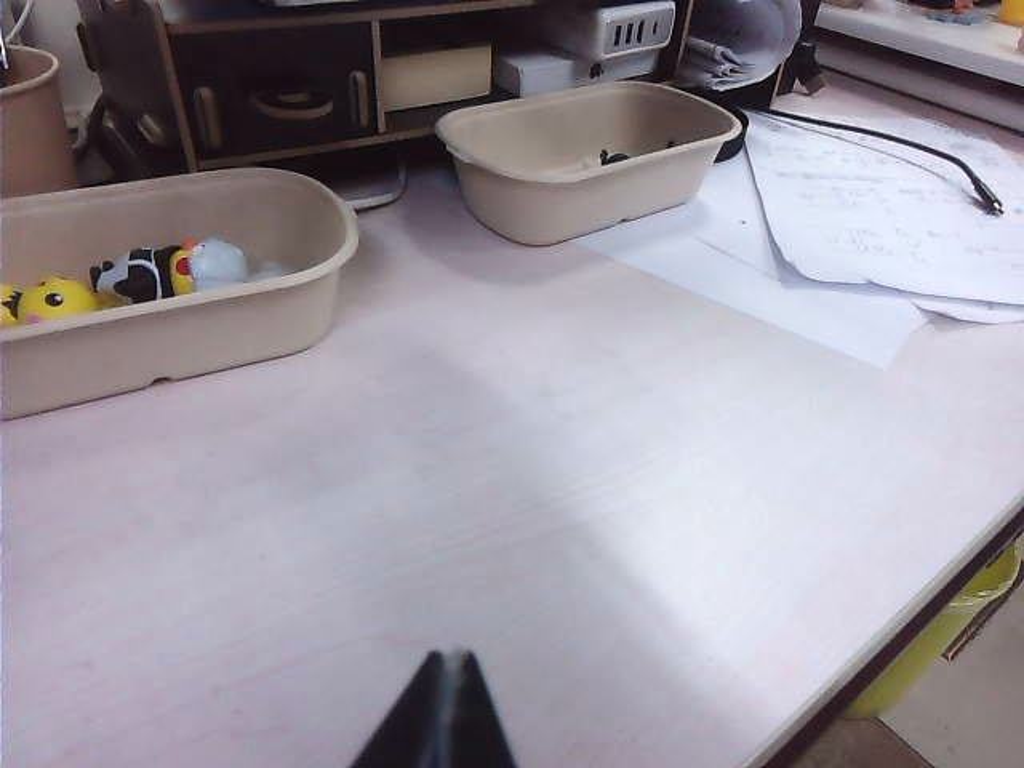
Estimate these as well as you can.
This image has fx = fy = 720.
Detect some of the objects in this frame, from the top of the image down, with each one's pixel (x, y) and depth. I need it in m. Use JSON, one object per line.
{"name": "white power strip", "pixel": [592, 34], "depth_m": 0.479}
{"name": "beige box", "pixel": [412, 80], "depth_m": 0.440}
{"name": "beige plastic bin", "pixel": [36, 156], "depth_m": 0.329}
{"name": "beige plastic bin", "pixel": [556, 167], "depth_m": 0.493}
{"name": "black cable", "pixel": [989, 199], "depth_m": 0.491}
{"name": "white paper sheet", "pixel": [853, 208], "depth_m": 0.477}
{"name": "beige plastic bin", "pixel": [292, 221], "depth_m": 0.361}
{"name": "white paper sheet", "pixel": [717, 245], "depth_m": 0.432}
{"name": "yellow toy figure", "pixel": [8, 295], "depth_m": 0.303}
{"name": "yellow toy figure", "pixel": [53, 296], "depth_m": 0.298}
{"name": "yellow trash bin", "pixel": [989, 584], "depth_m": 0.803}

